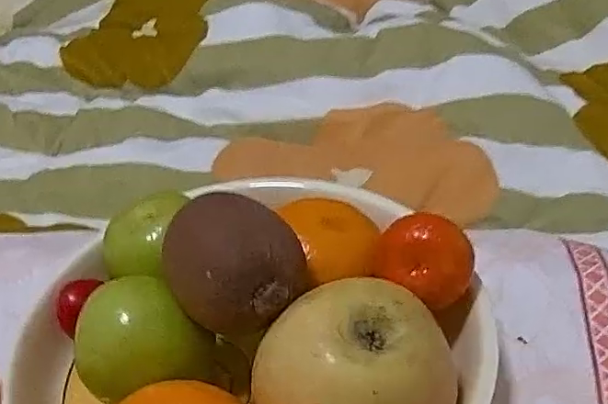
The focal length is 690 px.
[request] Let's figure out how wide the kiwi is. Roughly is fine. Say it as you would aloud.
[reply] five centimetres
[request] Guess how far the kiwi is from the lens. Roughly is fine. Say it as you would aloud.
[reply] twenty-four centimetres
[request] camera to the pale yellow apple distance pls
Roughly is fine. Say it as you would aloud.
[reply] twenty-two centimetres
